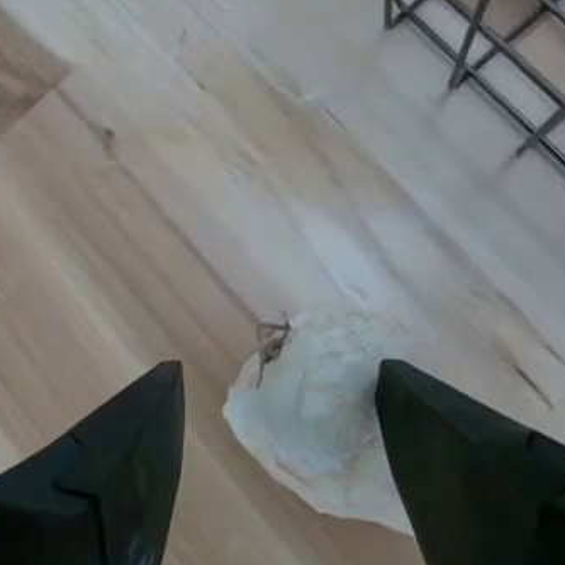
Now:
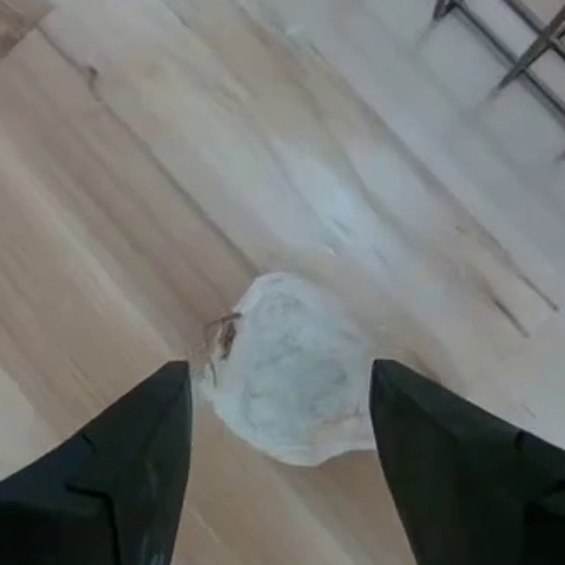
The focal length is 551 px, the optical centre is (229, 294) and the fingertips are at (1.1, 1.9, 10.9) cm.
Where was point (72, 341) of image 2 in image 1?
[73, 400]
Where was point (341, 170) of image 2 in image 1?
[359, 234]
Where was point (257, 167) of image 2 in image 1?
[271, 228]
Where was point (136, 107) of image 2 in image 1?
[150, 167]
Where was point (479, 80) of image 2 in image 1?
[495, 148]
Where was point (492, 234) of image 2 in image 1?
[513, 302]
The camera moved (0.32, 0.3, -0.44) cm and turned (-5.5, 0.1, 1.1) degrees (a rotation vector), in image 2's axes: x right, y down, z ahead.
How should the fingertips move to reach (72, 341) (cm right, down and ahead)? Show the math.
Same point in image 1: (73, 400)
Lens distortion: small
With the camera's turn undone = (73, 400) rotated by (5.5, -0.1, -1.1) degrees = (76, 349)
Disparity in y = 349 - 341 = 8 px, too small to triangulate
Depth ≈ 16.5 cm
Right of the camera = (x - centre x) * depth / focal length = (72 - 229) * 16.5 / 551 = -4.7 cm
Down from the camera = (y - centre y) * depth / focal length = (341 - 294) * 16.5 / 551 = 1.4 cm
Offset = (right, down, depth) - fingertips = (-4.7, 1.4, 16.5) - (1.1, 1.9, 10.9) = (-5.8, -0.5, 5.6) cm
Would the fingertips close on that exact spot? no
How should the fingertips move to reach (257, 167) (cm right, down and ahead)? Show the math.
Same point in image 1: (271, 228)
Lens distortion: small
With the camera's turn undone = (271, 228) rotated by (5.5, -0.1, -1.1) degrees = (269, 173)
Disparity in x = 269 - 257 = 12 px
Pixels from centre = 269 - 229 = 40 px
Depth = (focal length * move right - pixels from centre * move ahead) / disparity = (551 * 0.32 - 40 * (-0.44)) / 12 = (176.32 - (-17.6)) / 12 = 193.92 / 12 = 16.2 cm
Right of the camera = (x - centre x) * depth / focal length = (257 - 229) * 16.2 / 551 = 0.8 cm
Down from the camera = (y - centre y) * depth / focal length = (167 - 294) * 16.2 / 551 = -3.7 cm
Offset = (right, down, depth) - fingertips = (0.8, -3.7, 16.2) - (1.1, 1.9, 10.9) = (-0.3, -5.6, 5.3) cm
Would the fingertips close on that exact spot? no
